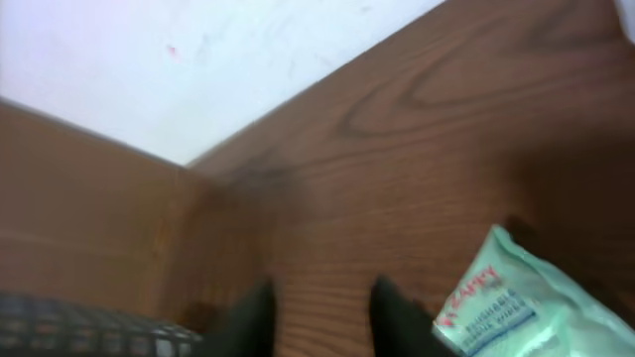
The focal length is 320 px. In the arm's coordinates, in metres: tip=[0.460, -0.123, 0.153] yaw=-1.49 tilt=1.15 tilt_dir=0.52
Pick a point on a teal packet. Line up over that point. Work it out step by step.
Teal packet: pixel (519, 312)
Going straight down, the gripper lands at: (471, 325)
Gap right in the image ≈ 0.023 m
Gap up in the image ≈ 0.005 m
Image right, in the arm's axes = (cos(yaw), sin(yaw)) = (cos(-1.49), sin(-1.49)) = (0.081, -0.997)
Image up, in the arm's axes = (-sin(yaw), cos(yaw)) = (0.997, 0.081)
Move = gap right * image right + gap up * image up = 0.023 * (0.081, -0.997) + 0.005 * (0.997, 0.081) = (0.007, -0.023) m
New position = tip + move = (0.460, -0.123) + (0.007, -0.023) = (0.467, -0.146) m
Length of the move = sqrt(0.007^2 + (-0.023)^2) = 0.024 m
Lined up before moving (within 0.02 m)? 0.024 >= 0.02, so no
